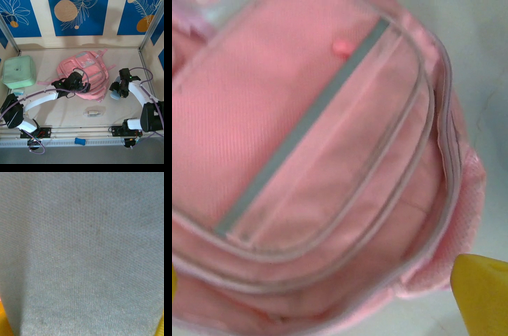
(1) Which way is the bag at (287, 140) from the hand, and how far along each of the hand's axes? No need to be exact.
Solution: 0.02 m left, 0.01 m up and 0.10 m forward, relative to the hand.
